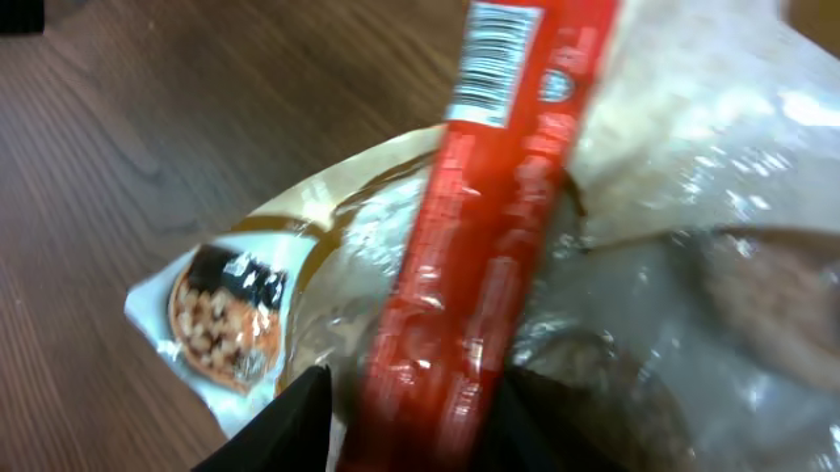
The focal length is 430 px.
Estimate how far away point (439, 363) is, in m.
0.087
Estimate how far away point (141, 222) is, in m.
0.197
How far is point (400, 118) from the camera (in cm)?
14.2
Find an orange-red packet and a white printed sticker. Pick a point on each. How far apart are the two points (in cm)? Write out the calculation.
Orange-red packet: pixel (534, 39), depth ≈ 9.6 cm
White printed sticker: pixel (500, 24), depth ≈ 9.8 cm
Difference in the image plane ≈ 0.9 cm
Depth difference = 9.8 - 9.6 = 0.2 cm
Straight-line distance = √(difference in the image plane² + depth difference²) = √(0.9² + 0.2²) = 0.9 cm
